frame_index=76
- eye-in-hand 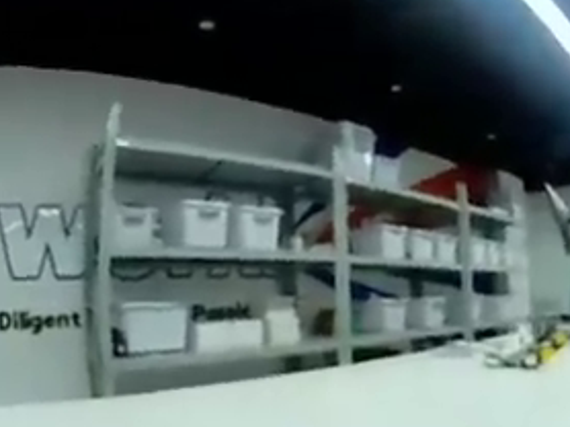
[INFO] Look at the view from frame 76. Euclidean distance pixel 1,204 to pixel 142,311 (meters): 1.12
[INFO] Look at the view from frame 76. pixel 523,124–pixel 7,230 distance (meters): 4.64
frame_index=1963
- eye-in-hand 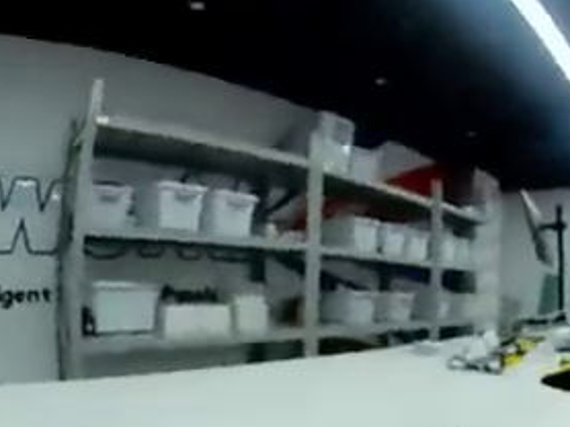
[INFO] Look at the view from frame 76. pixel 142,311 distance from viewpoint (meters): 2.22
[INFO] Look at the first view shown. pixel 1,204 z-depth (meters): 2.20
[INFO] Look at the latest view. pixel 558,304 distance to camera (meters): 1.97
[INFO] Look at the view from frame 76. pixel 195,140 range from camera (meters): 3.11
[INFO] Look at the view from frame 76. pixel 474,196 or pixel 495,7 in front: pixel 495,7
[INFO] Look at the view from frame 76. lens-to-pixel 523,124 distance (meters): 4.08
